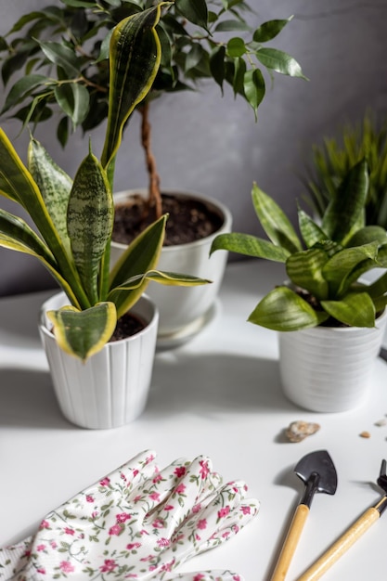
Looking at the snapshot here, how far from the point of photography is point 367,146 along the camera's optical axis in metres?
1.06

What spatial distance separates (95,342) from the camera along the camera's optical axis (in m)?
0.61

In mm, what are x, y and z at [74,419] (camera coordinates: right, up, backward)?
(-141, -154, -871)

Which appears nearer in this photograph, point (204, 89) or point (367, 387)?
point (367, 387)

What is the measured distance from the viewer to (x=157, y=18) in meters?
0.66

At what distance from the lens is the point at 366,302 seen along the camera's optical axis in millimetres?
815

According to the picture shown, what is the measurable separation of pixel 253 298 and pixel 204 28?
19.9 inches

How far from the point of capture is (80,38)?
33.2 inches

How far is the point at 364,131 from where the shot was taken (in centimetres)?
120

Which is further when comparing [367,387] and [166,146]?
[166,146]

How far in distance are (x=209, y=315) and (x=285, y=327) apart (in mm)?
300

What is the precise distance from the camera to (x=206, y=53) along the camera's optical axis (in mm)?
820

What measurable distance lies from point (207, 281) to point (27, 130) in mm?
453

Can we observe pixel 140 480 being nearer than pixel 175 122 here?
Yes

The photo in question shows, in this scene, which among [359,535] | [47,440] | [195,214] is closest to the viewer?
[359,535]

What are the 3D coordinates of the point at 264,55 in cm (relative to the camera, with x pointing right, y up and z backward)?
(8, 25, -77)

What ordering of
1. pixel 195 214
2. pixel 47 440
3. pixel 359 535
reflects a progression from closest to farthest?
pixel 359 535, pixel 47 440, pixel 195 214

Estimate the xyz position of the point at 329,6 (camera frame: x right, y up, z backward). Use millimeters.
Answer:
(207, 431, -1115)

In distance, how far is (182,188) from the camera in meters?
1.19

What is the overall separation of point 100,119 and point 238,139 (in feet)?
1.08

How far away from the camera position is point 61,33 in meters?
0.98

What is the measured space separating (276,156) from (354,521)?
650 millimetres

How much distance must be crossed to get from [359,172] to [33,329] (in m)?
0.51
